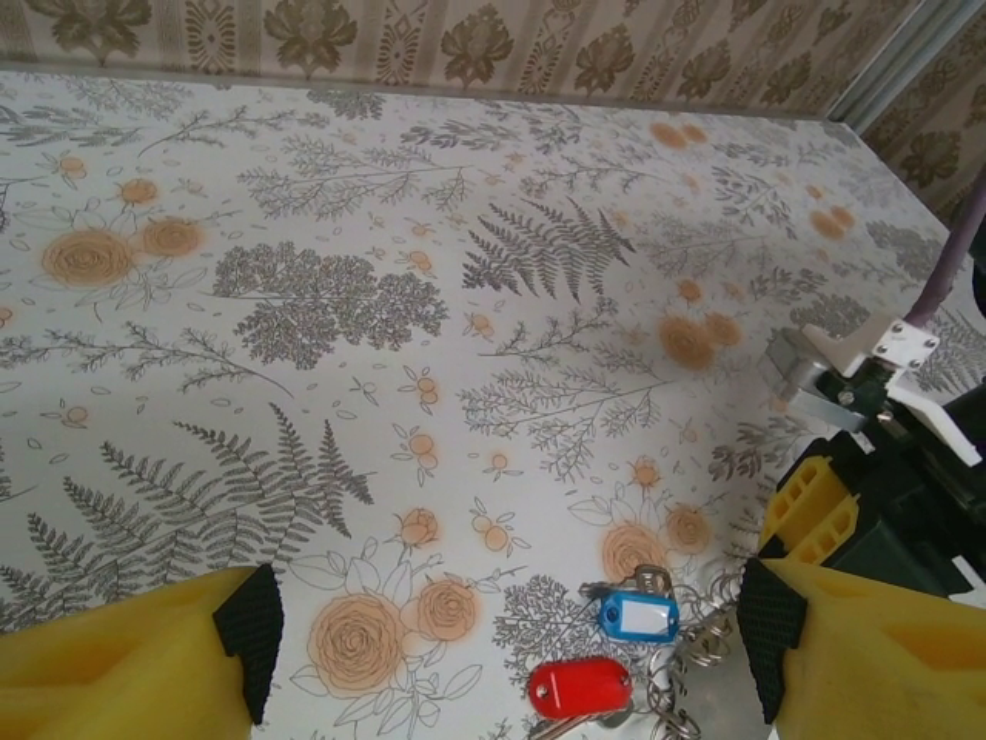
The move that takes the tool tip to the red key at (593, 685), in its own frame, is 4cm right, 17cm down and 11cm forward.
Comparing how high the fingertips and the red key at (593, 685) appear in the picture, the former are higher.
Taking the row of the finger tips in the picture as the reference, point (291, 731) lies below it.
